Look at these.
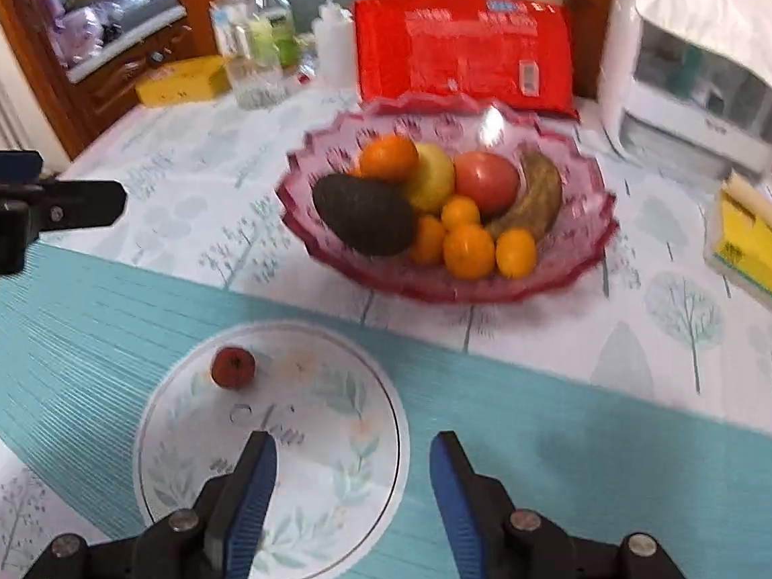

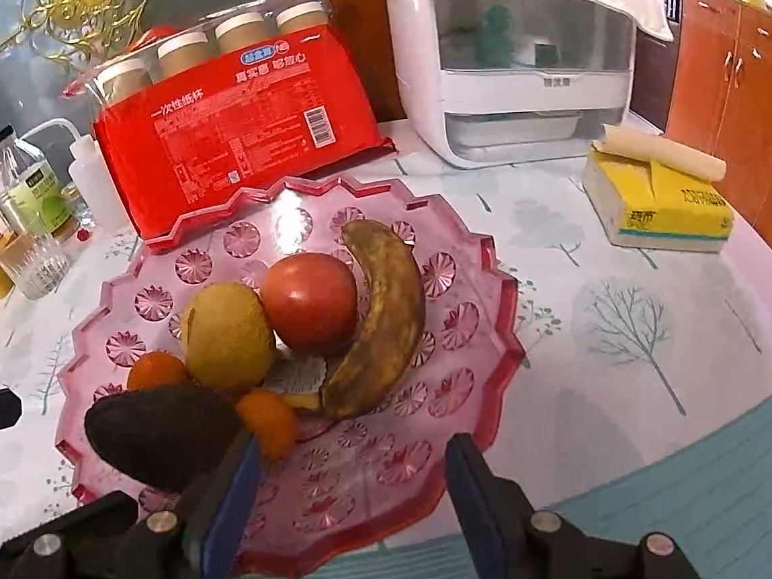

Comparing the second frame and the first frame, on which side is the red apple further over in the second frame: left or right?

left

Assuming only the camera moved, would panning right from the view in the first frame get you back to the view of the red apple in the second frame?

yes

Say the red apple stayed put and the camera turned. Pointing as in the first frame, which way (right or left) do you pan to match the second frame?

right

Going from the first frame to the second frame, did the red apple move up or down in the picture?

down

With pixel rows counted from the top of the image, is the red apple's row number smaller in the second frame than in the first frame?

no

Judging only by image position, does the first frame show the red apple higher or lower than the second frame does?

higher

